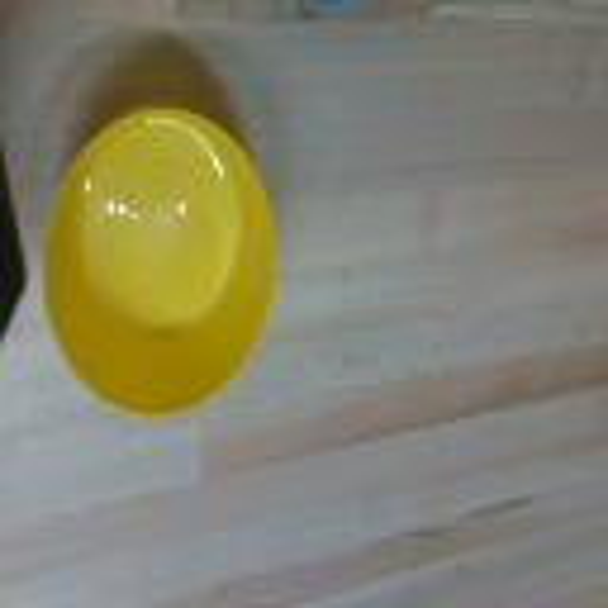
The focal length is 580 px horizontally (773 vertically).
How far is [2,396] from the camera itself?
374 mm

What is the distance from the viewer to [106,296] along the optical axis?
1.191ft

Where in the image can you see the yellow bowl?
(159,258)

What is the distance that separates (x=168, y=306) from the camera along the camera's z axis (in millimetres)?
377

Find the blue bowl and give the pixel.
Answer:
(330,2)

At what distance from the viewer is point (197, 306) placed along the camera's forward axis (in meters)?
0.381
